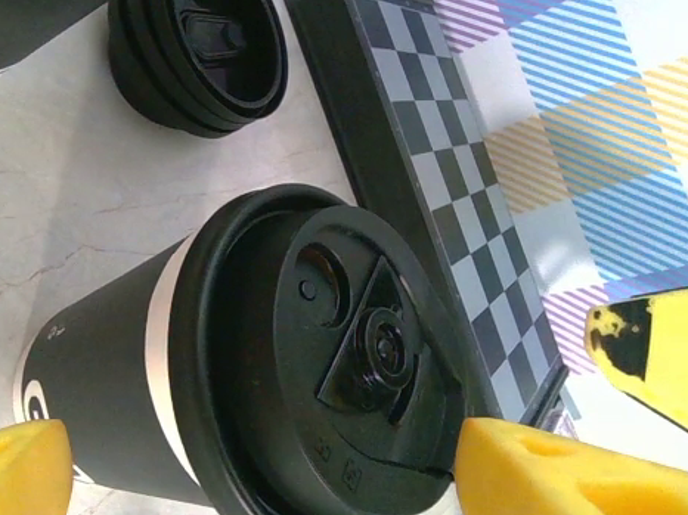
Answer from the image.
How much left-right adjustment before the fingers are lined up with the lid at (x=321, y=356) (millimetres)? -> My estimate is 12 millimetres to the right.
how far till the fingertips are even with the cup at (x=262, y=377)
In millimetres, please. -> Around 19 millimetres to go.
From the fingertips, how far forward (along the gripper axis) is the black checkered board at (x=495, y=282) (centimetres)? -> About 31.0 centimetres, forward only.
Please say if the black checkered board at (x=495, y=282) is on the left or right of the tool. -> right
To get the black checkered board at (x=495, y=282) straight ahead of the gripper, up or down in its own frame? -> It's down.
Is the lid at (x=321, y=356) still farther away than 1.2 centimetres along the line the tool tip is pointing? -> yes
